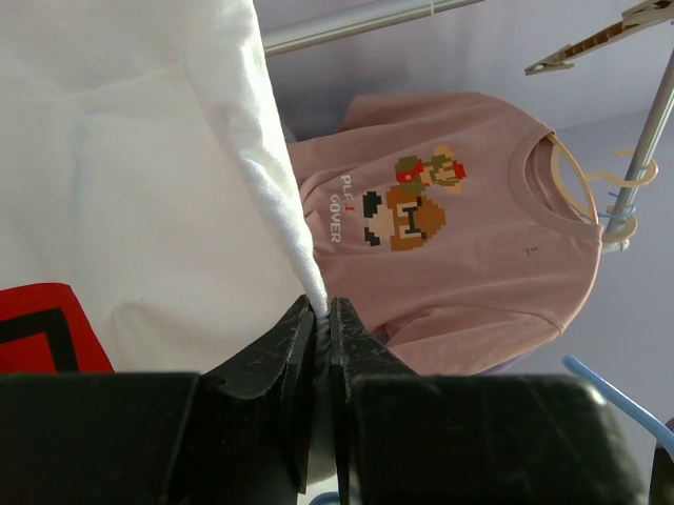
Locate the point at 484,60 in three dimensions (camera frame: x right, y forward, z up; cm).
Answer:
(25.1, 70.6, 34.2)

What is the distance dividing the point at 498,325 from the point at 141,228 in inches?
15.78

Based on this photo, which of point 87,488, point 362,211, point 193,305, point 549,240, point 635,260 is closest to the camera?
point 87,488

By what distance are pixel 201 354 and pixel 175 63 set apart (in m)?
0.124

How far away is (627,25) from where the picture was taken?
0.340 m

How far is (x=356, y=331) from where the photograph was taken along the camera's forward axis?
10.6 cm

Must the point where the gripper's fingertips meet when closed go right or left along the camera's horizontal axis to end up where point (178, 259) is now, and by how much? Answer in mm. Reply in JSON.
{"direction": "left", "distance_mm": 63}

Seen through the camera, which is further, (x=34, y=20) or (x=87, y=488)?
(x=34, y=20)

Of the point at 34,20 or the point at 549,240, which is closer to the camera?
the point at 34,20

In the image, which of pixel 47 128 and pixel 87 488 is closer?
pixel 87 488

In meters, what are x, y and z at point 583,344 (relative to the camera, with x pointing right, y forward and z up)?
(0.431, 0.721, -0.152)

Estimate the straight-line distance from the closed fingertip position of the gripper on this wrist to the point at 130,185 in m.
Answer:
0.104

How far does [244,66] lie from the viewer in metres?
0.141

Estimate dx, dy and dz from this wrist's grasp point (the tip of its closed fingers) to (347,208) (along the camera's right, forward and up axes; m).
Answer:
(0.016, 0.425, 0.085)

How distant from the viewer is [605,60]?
2.393ft

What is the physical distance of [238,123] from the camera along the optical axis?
0.139 metres

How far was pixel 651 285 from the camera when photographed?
725mm

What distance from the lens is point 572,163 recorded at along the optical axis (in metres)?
0.563

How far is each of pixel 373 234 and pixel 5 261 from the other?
0.438 meters

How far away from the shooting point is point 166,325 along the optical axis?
172 mm

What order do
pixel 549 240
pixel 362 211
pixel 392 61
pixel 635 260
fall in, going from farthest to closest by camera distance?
1. pixel 635 260
2. pixel 392 61
3. pixel 362 211
4. pixel 549 240

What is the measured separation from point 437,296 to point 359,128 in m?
0.297

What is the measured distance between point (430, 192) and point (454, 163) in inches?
2.58

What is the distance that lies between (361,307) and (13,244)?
1.284ft

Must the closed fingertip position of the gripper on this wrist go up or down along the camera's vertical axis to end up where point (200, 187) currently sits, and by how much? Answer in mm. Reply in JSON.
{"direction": "up", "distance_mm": 46}

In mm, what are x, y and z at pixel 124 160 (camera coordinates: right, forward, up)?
(-95, 180, 43)

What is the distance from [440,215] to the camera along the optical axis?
566 millimetres
